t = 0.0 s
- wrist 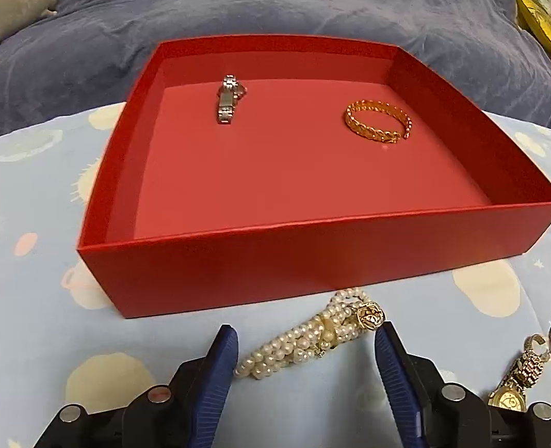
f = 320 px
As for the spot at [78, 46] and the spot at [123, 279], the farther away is the spot at [78, 46].
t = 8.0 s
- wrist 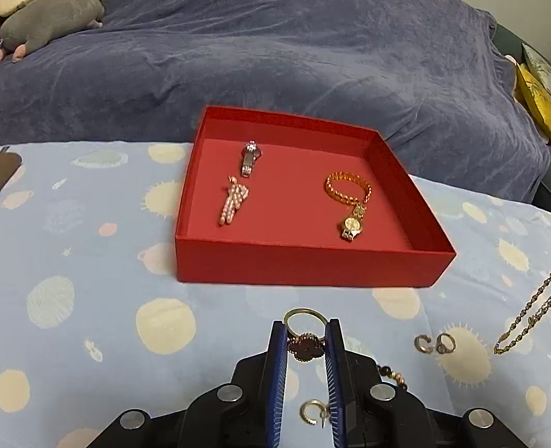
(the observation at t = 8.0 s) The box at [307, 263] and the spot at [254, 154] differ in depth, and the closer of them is the box at [307, 263].
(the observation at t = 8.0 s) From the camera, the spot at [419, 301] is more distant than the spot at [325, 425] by 95 millimeters.
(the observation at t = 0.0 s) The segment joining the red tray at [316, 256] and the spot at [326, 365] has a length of 45 millimeters.
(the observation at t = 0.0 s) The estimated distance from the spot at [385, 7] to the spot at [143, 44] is 649 millimeters.
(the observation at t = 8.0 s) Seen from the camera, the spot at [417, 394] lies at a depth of 202 millimeters.
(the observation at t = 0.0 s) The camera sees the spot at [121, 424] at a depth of 67 millimeters.
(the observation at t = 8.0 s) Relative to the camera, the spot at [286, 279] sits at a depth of 253 millimeters.
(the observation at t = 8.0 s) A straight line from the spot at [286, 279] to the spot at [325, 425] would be 117 millimeters long.
